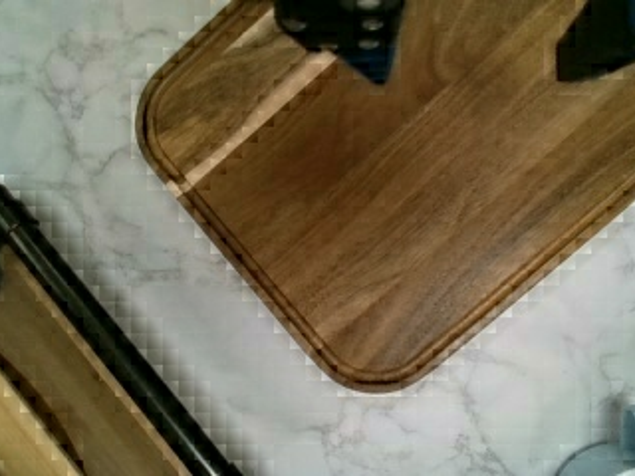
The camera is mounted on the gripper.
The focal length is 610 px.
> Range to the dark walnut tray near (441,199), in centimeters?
44.2cm
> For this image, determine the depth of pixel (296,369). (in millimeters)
466mm
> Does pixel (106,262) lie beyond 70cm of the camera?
No
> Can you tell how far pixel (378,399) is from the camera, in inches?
17.9in
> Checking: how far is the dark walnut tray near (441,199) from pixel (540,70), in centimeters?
11.9cm
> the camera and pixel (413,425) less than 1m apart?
Yes
